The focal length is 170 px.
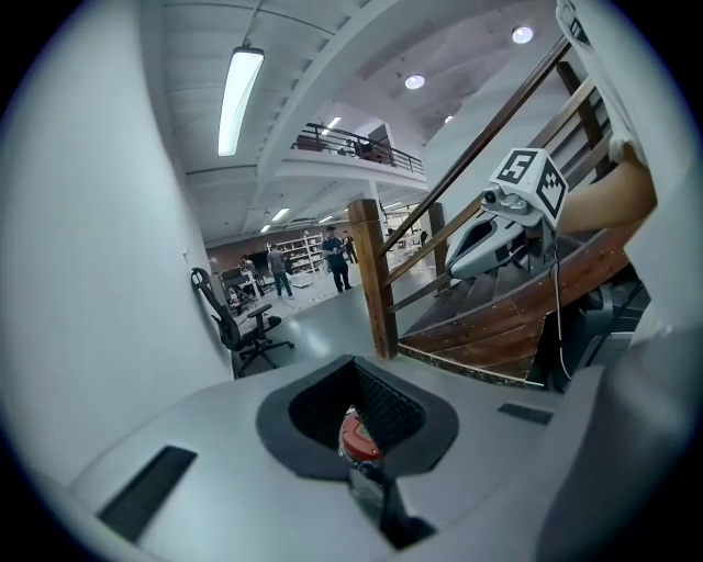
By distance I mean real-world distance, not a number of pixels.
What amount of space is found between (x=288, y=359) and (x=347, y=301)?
1554 mm

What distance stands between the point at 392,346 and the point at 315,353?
0.82 meters

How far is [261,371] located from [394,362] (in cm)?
129.9

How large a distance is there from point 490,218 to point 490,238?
38mm

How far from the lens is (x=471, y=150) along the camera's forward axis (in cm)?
51.9

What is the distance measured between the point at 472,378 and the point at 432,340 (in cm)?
40.6

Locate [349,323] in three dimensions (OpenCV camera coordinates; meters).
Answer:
(-0.026, 0.593, 2.162)

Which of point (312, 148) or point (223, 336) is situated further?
point (312, 148)

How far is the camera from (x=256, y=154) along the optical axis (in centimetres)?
182.9

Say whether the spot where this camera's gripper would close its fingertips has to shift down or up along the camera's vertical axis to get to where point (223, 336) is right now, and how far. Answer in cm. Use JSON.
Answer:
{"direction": "down", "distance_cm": 47.9}

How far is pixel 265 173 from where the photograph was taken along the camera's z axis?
210.9 centimetres

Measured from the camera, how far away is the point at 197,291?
1184 millimetres

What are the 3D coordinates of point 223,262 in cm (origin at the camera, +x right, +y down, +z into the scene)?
(-406.1, -50.5, 448.9)

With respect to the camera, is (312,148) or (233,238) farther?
(233,238)

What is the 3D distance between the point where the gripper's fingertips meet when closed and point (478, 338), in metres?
1.11

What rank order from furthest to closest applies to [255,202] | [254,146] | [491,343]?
1. [255,202]
2. [254,146]
3. [491,343]

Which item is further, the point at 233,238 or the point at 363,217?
the point at 233,238

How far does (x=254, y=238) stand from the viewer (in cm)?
486.4

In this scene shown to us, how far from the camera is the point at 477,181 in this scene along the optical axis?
139.2cm

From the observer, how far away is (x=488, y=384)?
2.663 ft

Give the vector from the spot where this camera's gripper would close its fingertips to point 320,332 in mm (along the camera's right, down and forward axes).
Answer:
(-416, 637, 1958)

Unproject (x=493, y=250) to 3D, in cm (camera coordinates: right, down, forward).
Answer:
(16.0, -3.2, 15.3)

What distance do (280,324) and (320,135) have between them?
3862 millimetres

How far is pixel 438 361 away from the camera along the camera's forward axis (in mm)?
1105

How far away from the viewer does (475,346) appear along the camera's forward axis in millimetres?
871

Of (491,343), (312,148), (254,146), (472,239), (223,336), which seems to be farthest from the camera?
(312,148)

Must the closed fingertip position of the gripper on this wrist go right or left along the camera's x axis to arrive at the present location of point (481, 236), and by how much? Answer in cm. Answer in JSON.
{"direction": "right", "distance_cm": 17.1}
